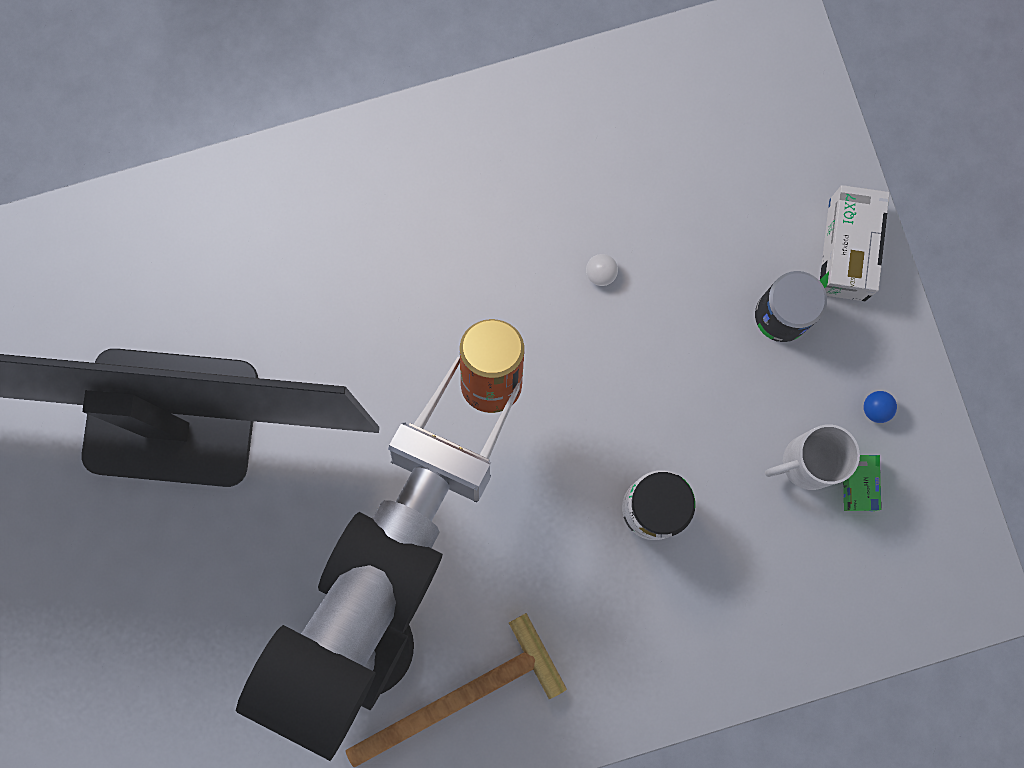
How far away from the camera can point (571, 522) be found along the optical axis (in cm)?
179.8

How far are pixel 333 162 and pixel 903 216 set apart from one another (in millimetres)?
1285

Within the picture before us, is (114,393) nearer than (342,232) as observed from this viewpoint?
Yes

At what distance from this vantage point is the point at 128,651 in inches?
69.82

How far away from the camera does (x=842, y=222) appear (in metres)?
1.78

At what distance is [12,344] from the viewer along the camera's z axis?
1.83m

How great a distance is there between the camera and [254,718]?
132.4cm

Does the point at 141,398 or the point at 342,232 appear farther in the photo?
the point at 342,232

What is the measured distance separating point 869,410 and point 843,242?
0.730 ft

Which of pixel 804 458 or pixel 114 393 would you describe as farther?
pixel 804 458

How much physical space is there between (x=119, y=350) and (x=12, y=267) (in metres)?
0.19

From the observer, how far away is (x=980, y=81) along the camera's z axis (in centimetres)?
270.4

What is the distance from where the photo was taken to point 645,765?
251.2cm

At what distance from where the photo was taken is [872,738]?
2.52 m

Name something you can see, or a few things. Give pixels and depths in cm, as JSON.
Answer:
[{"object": "mug", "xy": [820, 457], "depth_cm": 180.6}, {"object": "ball", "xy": [601, 269], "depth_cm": 180.4}]

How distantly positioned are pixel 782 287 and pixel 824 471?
0.848ft

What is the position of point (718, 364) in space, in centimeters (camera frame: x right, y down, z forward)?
(27.7, -2.6, 182.9)

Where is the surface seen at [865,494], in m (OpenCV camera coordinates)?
(0.459, 0.143, 1.769)
